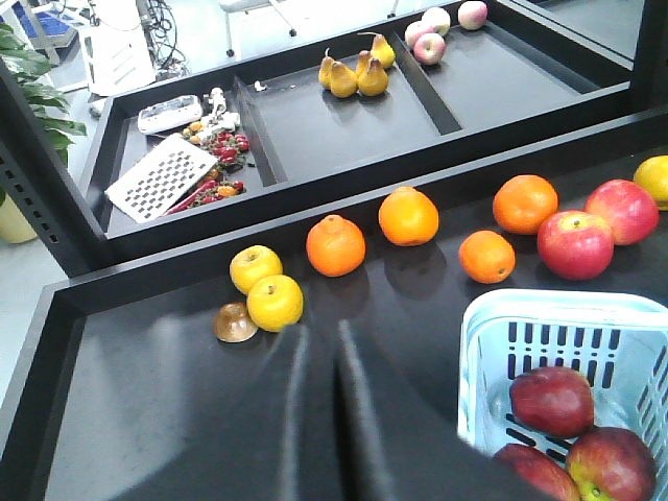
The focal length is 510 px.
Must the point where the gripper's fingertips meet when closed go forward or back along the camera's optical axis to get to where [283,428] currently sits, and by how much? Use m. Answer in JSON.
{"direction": "back", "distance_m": 0.046}

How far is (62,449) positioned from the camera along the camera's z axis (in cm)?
67.7

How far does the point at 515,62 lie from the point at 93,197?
1030 mm

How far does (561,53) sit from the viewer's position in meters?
1.215

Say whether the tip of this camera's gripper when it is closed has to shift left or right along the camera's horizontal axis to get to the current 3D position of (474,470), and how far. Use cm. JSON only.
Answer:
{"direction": "right", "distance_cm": 1.8}

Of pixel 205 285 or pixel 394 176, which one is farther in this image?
pixel 394 176

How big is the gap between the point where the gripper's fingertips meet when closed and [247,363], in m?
0.637

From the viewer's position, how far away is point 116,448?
66.3 centimetres

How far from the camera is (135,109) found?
146.8 centimetres

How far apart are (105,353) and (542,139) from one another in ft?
2.784

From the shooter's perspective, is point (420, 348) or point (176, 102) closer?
point (420, 348)

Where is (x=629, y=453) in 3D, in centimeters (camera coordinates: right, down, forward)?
(27.9, 20.5, 47.3)

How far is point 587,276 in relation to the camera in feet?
2.258

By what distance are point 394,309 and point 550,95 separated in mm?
675

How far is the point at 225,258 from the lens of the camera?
0.867 metres

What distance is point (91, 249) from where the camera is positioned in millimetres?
869

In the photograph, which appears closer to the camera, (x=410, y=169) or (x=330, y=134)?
(x=410, y=169)

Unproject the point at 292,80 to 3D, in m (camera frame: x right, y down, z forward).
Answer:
(-0.083, -0.418, 1.473)

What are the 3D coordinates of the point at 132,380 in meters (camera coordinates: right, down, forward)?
(-0.272, 0.218, 0.745)

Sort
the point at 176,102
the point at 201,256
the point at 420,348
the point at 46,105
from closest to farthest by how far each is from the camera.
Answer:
the point at 420,348
the point at 201,256
the point at 176,102
the point at 46,105

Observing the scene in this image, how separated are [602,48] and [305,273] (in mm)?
808

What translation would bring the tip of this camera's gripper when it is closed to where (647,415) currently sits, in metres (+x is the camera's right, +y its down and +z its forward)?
(0.328, 0.160, 0.405)

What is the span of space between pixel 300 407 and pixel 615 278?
750mm

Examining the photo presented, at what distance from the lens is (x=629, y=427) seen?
0.551 meters

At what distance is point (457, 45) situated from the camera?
1423mm

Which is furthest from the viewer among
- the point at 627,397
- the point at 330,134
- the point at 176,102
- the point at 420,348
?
the point at 176,102

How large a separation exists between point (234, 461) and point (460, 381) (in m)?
0.445
